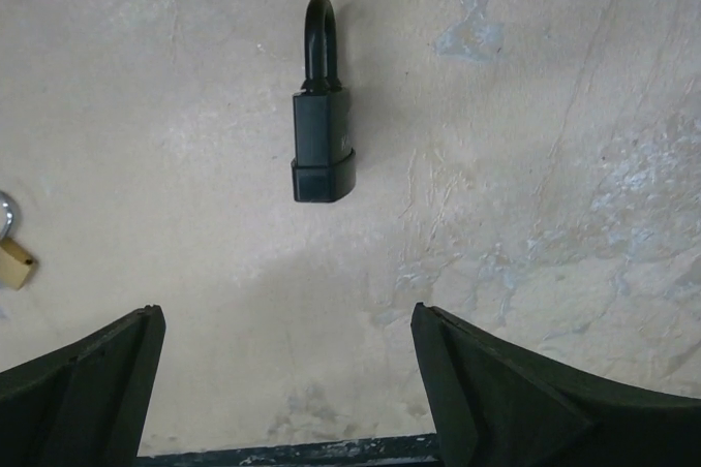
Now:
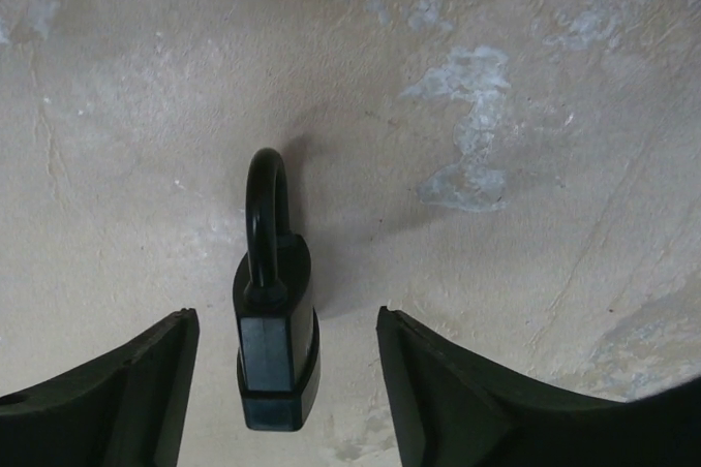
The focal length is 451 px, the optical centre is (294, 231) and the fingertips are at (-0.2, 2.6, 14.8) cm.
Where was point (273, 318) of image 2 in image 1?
[318, 96]
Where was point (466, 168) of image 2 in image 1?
[471, 24]
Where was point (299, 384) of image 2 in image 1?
[335, 162]
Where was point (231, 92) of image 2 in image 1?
out of view
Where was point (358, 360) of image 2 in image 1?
[388, 212]
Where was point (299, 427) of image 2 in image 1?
[335, 199]
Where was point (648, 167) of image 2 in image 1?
[618, 16]
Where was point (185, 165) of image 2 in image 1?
[266, 31]
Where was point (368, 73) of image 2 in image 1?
out of view
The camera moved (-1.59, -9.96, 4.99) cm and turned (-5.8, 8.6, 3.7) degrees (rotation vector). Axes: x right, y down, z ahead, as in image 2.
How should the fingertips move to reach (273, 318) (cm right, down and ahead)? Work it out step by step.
In image 1: (318, 96)
Lens distortion: small
With the camera's turn undone = (318, 96) rotated by (5.8, -8.6, -3.7) degrees = (239, 45)
Shift in y = 45 − 318 = -273 px
Pixels from centre = 45 − 231 = -186 px
Depth = (focal length × move down − pixels from centre × move ahead) ÷ shift = (451 × (-9.96) − (-186) × 4.99) ÷ (-273) = (-4491.96 − (-928.14)) ÷ (-273) = -3563.82 ÷ (-273) = 13.1 cm
Right of the camera = (x − centre x) × depth ÷ focal length = (273 − 294) × 13.1 ÷ 451 = -0.6 cm
Down from the camera = (y − centre y) × depth ÷ focal length = (318 − 231) × 13.1 ÷ 451 = 2.5 cm
Offset = (right, down, depth) − fingertips = (-0.6, 2.5, 13.1) − (-0.2, 2.6, 14.8) = (-0.4, -0.1, -1.7) cm
Between the fingers? maybe
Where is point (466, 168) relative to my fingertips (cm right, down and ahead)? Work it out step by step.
In image 1: (471, 24)
Lens distortion: small
With the camera's turn undone = (471, 24) rotated by (5.8, -8.6, -3.7) degrees = (389, -32)
Shift in y = -32 − 168 = -200 px
Pixels from centre = -32 − 231 = -263 px
Depth = (focal length × move down − pixels from centre × move ahead) ÷ shift = (451 × (-9.96) − (-263) × 4.99) ÷ (-200) = (-4491.96 − (-1312.37)) ÷ (-200) = -3179.59 ÷ (-200) = 15.9 cm
Right of the camera = (x − centre x) × depth ÷ focal length = (466 − 294) × 15.9 ÷ 451 = 6.1 cm
Down from the camera = (y − centre y) × depth ÷ focal length = (168 − 231) × 15.9 ÷ 451 = -2.2 cm
Offset = (right, down, depth) − fingertips = (6.1, -2.2, 15.9) − (-0.2, 2.6, 14.8) = (6.3, -4.8, 1.1) cm
Between the fingers? no
